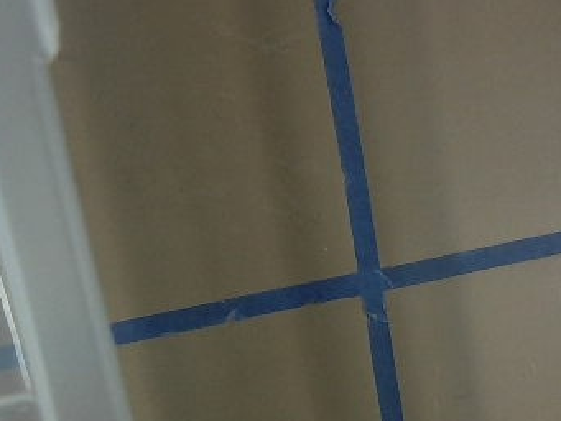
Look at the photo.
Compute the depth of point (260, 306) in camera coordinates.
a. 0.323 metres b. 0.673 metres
a
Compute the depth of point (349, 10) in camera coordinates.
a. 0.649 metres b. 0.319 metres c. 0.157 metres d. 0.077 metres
b
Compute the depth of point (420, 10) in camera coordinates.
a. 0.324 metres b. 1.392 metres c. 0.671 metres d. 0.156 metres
a
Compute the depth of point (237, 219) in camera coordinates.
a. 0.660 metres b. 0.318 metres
b
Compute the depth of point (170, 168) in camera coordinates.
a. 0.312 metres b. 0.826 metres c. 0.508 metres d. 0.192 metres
a
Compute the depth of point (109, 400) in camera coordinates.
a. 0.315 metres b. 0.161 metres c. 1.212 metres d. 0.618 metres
a
